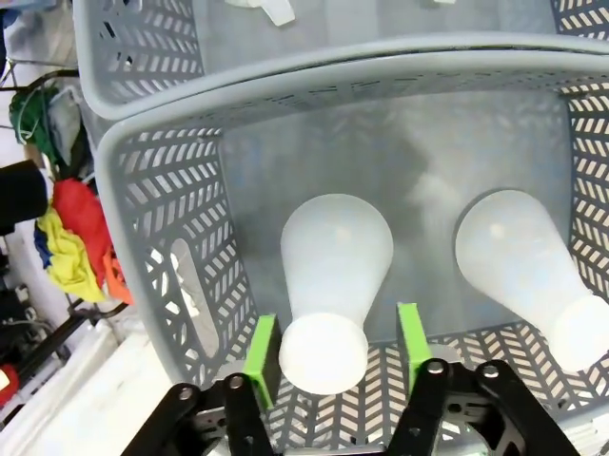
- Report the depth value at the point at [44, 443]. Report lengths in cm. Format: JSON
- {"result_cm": 82.1}
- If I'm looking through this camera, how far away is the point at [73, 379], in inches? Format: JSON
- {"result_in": 45.4}
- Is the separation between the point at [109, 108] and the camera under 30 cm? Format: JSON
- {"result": true}
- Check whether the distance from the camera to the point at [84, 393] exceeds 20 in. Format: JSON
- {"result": true}
